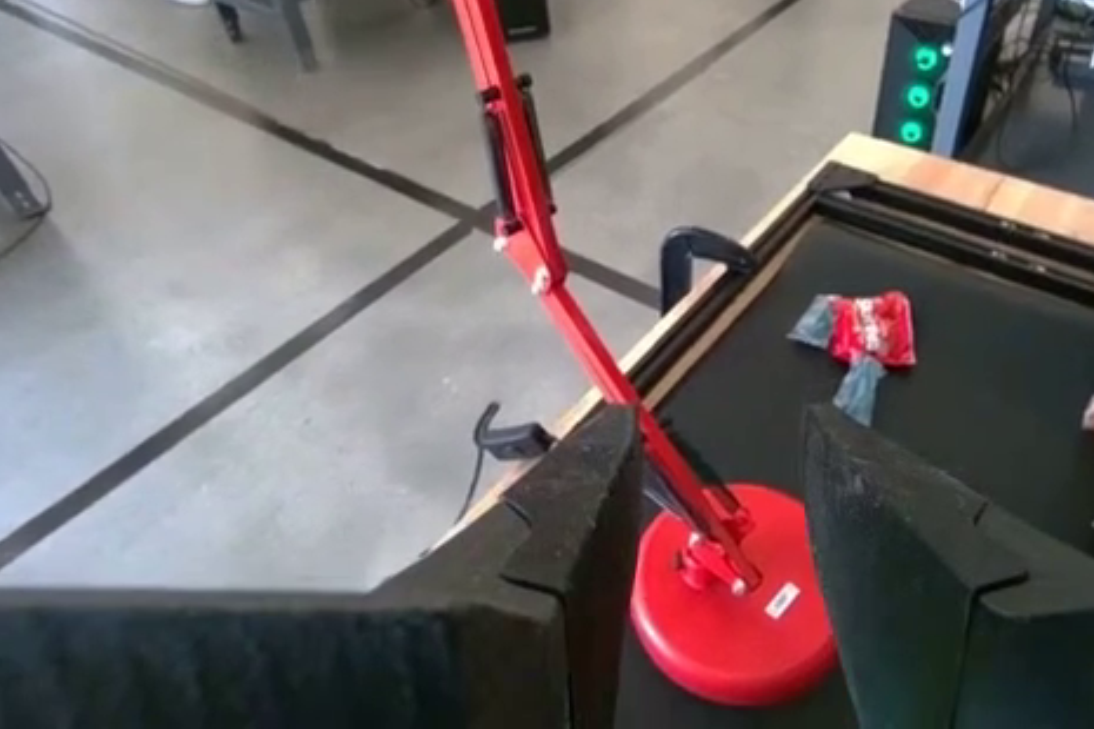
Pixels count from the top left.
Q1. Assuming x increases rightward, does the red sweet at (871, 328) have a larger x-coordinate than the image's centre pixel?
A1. Yes.

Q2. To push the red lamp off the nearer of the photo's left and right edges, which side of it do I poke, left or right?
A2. Left.

